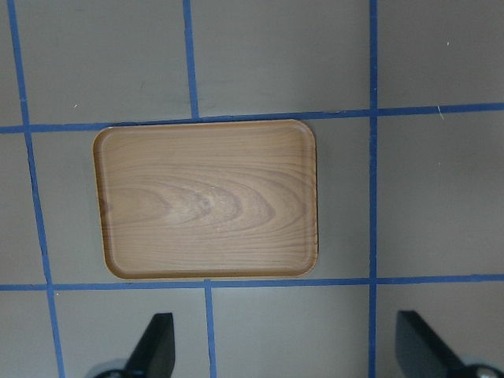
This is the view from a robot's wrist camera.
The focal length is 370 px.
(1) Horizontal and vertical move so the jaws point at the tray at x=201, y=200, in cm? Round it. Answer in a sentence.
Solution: Move 9 cm to the left and 0 cm up to align with the tray.
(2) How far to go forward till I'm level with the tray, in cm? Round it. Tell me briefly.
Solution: The tray: 37 cm.
